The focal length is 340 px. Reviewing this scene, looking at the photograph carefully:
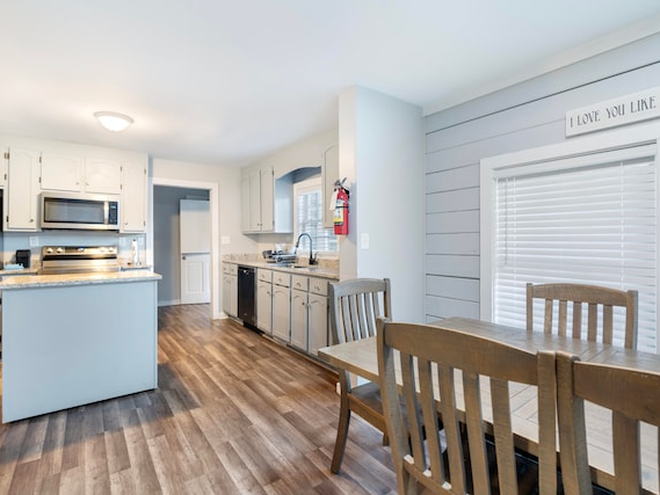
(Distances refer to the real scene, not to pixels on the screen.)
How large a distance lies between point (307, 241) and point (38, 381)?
3.06 meters

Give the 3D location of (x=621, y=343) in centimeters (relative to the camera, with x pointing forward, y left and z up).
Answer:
(209, -179, -59)

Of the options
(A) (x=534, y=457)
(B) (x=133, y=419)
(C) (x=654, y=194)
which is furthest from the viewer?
(B) (x=133, y=419)

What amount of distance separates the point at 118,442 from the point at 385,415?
192 cm

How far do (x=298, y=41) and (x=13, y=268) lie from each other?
3.90m

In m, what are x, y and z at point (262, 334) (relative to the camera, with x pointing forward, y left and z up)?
(4.47, 0.88, -1.14)

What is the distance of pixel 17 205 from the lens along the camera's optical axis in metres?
3.88

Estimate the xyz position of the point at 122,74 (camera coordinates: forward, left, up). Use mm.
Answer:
(2474, 1504, 1253)

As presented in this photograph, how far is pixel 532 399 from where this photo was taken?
3.53ft

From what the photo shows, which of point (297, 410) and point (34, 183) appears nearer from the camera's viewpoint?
point (297, 410)

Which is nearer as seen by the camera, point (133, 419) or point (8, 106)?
point (133, 419)

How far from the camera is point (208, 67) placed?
2.40 metres

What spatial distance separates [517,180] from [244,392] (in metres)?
2.70

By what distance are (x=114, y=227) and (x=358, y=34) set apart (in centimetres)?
385

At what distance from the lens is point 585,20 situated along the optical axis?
6.15 ft

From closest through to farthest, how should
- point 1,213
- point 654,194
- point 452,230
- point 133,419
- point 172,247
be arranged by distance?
1. point 654,194
2. point 133,419
3. point 452,230
4. point 1,213
5. point 172,247

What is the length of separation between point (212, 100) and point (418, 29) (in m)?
1.81

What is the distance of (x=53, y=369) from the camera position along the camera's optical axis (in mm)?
2411

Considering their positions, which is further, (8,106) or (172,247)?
(172,247)

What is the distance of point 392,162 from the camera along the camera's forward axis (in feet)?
9.40

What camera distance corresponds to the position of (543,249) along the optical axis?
238cm

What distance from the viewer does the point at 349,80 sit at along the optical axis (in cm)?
258

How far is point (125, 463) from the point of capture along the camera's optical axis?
6.21 ft
